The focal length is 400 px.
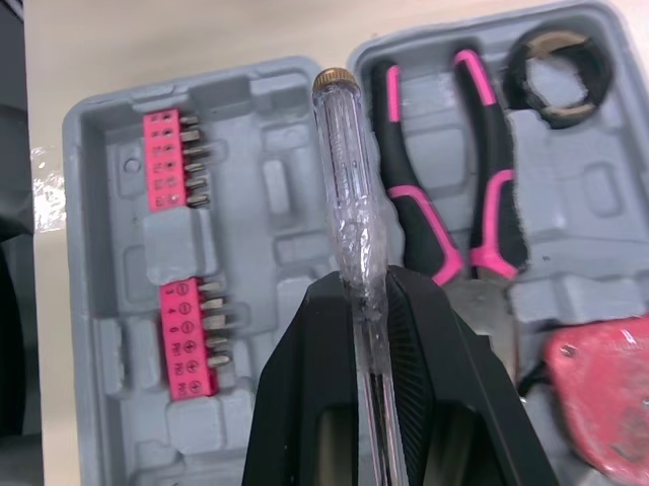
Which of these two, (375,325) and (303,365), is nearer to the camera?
(303,365)

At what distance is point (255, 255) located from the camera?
0.555 feet

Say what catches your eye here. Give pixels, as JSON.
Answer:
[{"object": "clear screwdriver", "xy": [348, 201]}]

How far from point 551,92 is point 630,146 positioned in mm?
40

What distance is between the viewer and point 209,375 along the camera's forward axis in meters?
0.16

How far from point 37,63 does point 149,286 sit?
13.8 centimetres

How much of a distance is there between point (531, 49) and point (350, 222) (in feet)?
0.47

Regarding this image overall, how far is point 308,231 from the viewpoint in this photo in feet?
0.55

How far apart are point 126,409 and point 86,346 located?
3.0 cm

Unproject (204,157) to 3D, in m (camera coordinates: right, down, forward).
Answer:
(-0.055, -0.038, 0.182)

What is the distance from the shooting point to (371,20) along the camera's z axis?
0.20m

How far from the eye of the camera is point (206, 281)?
16.8 cm

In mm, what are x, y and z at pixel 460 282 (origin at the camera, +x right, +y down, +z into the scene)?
(54, 17, 158)

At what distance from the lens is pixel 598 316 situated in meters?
0.15

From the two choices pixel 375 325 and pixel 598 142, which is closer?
pixel 375 325

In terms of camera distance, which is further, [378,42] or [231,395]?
[378,42]

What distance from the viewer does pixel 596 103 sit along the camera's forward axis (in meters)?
0.17

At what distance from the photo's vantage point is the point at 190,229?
0.544ft
